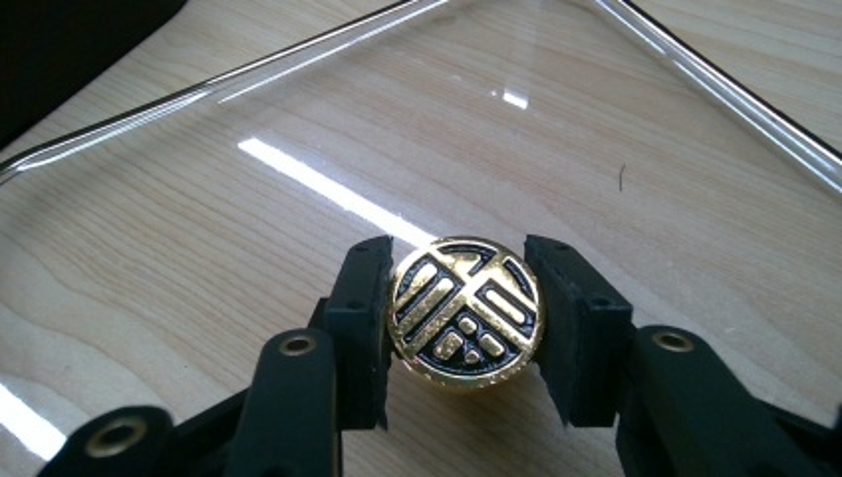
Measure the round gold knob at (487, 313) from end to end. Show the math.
Real size ~ 2.8 cm
Opposite edges: (388, 313), (543, 313)
Size in the image = 543 - 388 = 155 px
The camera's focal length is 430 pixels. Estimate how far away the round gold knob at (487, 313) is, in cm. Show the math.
Depth = focal length * real size / size in the image = 430 * 2.8 / 155 = 7.8 cm
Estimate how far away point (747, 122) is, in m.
0.15
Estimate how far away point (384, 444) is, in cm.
10.9
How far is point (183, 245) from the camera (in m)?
0.14
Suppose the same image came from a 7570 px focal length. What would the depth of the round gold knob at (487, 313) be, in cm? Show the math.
Depth = focal length * real size / size in the image = 7570 * 2.8 / 155 = 136.7 cm
